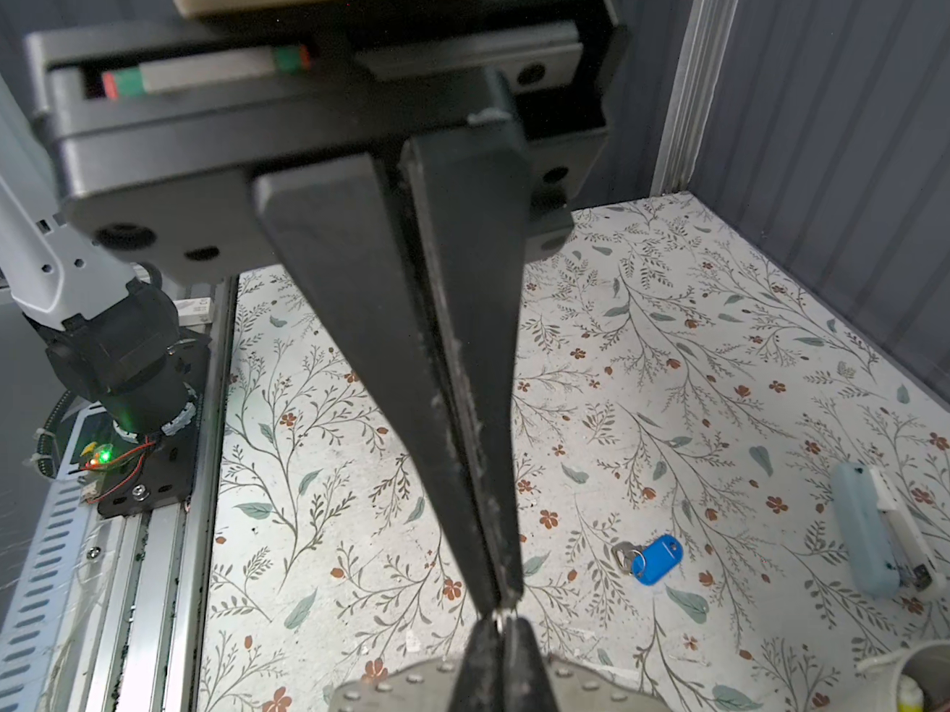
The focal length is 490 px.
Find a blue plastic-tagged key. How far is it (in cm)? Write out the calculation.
Position in the image: (657, 560)
Endpoints: (636, 577), (678, 541)
Apparent size = √((678 − 636)² + (577 − 541)²) = 55 px
Actual size ≈ 4.7 cm
Distance = focal length × actual size ÷ apparent size = 490 × 4.7 ÷ 55 = 41.9 cm
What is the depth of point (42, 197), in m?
0.315
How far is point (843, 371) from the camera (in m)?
0.535
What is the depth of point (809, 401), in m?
0.507
